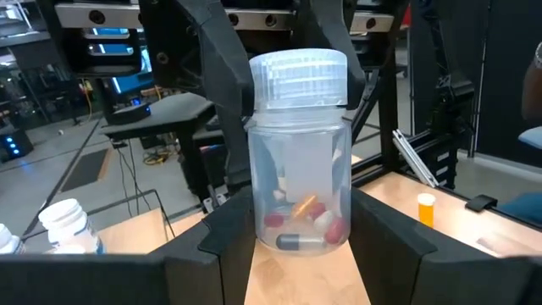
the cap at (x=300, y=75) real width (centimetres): 1.6
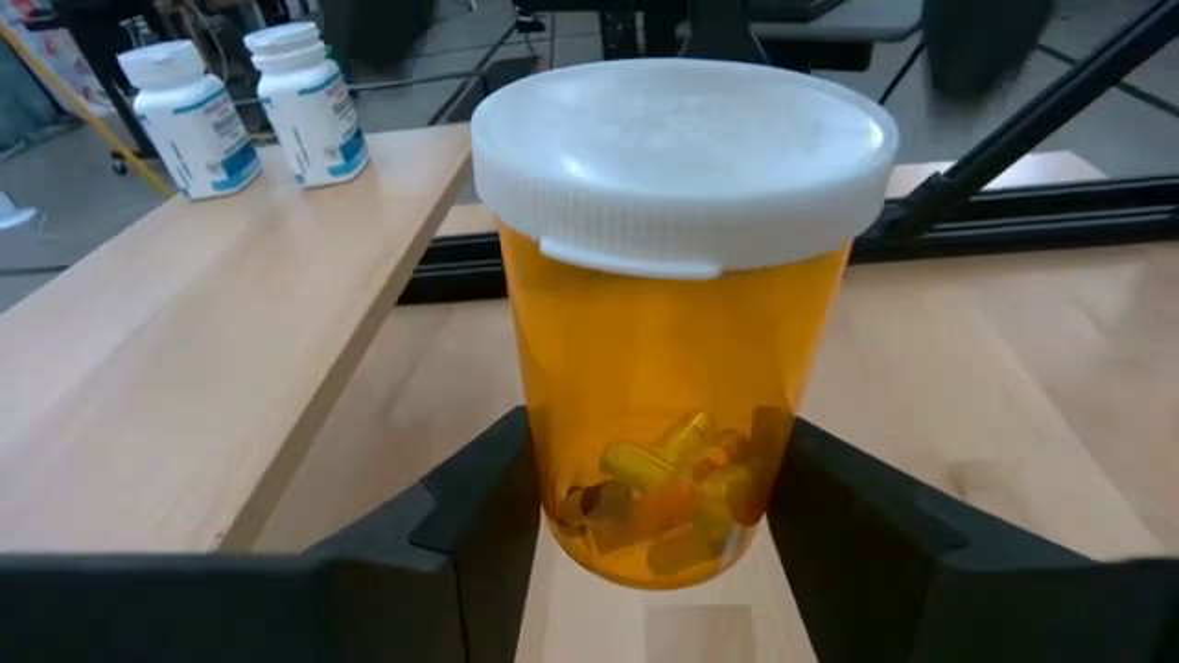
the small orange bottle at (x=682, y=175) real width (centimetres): 4.0
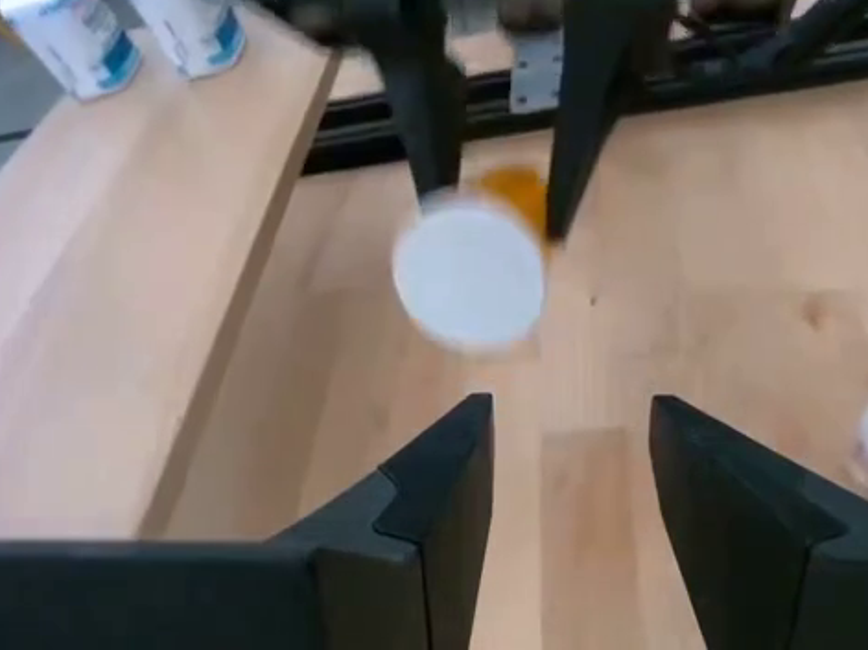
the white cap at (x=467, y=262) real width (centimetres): 4.5
